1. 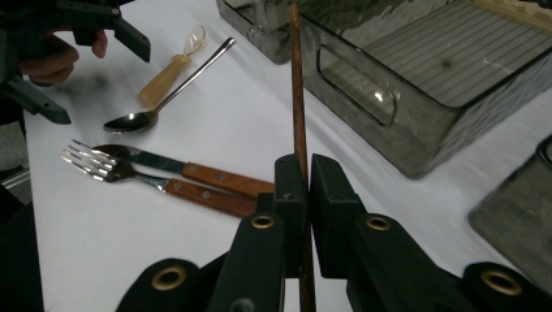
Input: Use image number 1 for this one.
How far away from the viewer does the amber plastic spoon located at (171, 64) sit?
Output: 314 millimetres
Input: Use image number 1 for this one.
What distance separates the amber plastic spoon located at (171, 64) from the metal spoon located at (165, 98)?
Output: 43 millimetres
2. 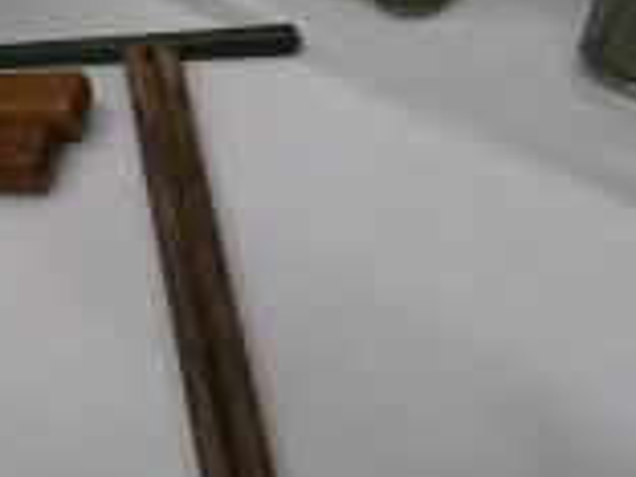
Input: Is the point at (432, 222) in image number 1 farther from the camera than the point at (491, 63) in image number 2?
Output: no
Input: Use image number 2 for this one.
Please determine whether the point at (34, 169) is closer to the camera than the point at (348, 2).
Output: yes
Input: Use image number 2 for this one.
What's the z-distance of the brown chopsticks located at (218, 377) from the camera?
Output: 160 millimetres
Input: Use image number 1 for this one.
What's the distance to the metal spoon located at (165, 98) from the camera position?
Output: 300 millimetres
